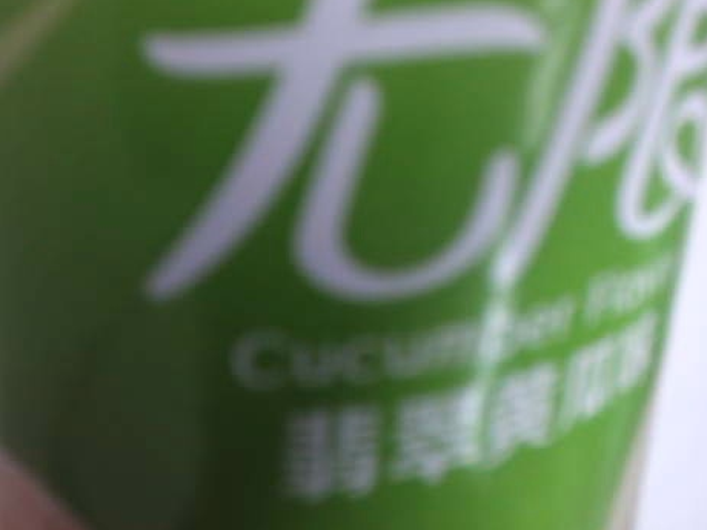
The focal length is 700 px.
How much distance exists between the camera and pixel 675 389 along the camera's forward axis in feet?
0.658

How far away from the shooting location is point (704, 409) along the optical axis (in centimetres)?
20.4

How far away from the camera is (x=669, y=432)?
20.3 cm

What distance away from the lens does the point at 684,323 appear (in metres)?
0.197

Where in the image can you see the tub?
(323, 240)

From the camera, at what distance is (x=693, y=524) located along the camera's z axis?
21.2cm

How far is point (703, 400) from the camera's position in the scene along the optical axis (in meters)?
0.203

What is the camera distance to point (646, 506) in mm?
206

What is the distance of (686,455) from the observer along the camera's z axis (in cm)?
20.6
